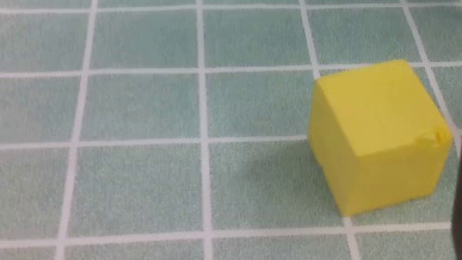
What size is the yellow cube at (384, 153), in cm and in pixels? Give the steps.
Actual span: about 4.8 cm
Edges: (363, 67), (397, 203)
Span in the image = sqrt((397 - 363)^2 + (203 - 67)^2) = 140 px
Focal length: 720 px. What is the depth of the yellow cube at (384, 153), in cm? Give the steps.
Depth = focal length * actual span / span in the image = 720 * 4.8 / 140 = 24.7 cm
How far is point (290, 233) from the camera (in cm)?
24.2
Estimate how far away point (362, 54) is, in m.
0.31
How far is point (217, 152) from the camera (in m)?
0.27
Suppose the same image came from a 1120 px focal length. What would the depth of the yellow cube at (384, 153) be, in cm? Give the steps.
Depth = focal length * actual span / span in the image = 1120 * 4.8 / 140 = 38.4 cm
